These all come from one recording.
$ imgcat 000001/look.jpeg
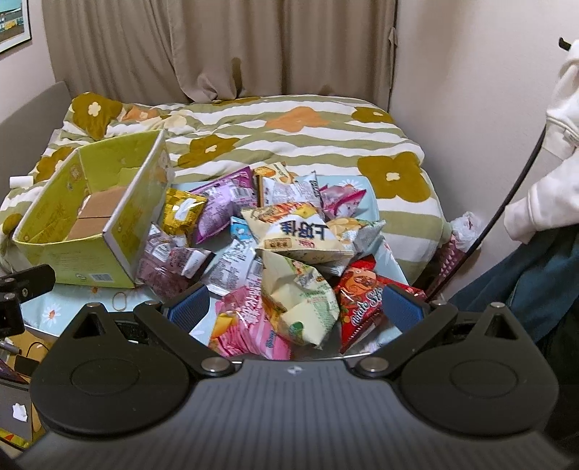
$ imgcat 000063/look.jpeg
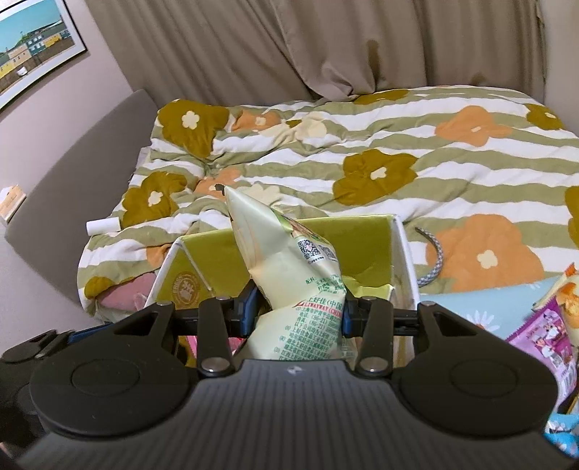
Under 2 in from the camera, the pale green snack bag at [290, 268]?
no
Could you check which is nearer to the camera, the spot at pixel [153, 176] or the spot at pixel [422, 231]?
The nearer one is the spot at pixel [422, 231].
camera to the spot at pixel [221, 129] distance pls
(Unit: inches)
I'd say 39.3 in.
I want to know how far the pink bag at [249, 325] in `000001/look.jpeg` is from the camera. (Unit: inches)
I'd estimate 10.6 in.
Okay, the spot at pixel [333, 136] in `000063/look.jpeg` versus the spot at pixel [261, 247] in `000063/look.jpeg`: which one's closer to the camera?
the spot at pixel [261, 247] in `000063/look.jpeg`
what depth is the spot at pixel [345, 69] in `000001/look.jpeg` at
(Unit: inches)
Estimated at 53.3 in.
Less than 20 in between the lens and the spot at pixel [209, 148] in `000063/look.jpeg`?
no
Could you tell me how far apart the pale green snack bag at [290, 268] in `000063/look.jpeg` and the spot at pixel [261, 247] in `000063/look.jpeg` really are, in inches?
Approximately 0.6 in.
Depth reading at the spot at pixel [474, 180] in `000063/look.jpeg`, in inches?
I'd say 23.0 in.
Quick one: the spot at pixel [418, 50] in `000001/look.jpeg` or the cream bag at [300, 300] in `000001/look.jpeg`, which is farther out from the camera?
My answer is the spot at pixel [418, 50] in `000001/look.jpeg`.
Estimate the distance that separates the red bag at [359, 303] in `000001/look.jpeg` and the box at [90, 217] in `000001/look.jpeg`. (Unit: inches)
Approximately 21.9 in.
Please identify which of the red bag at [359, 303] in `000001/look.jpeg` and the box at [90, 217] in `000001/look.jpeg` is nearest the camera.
It's the red bag.
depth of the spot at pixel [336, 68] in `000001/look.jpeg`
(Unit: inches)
53.0 in or so.
